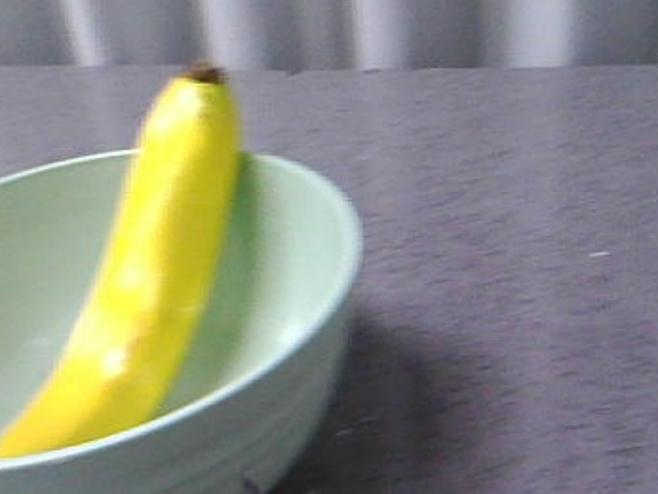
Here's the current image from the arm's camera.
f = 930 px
camera range to point (525,445) - 13.9 in
greater camera distance (point (464,384), point (291,95)) - point (291,95)
point (499,208) camera distance - 20.3 in
measured depth of point (434,31) - 28.0 in
